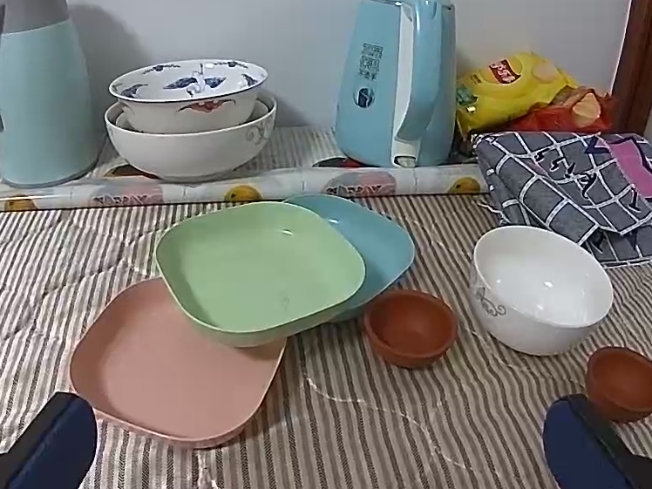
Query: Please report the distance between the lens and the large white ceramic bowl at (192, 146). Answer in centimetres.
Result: It's about 50.9 cm away.
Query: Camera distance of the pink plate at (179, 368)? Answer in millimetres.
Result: Somewhere near 372 mm.
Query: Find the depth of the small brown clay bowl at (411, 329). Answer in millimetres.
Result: 413 mm from the camera.
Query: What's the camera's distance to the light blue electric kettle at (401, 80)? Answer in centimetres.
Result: 55.0 cm.
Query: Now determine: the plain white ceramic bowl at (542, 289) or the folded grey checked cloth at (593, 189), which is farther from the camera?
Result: The folded grey checked cloth sits farther back.
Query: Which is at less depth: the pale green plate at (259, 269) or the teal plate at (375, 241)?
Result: Pretty sure it's the pale green plate.
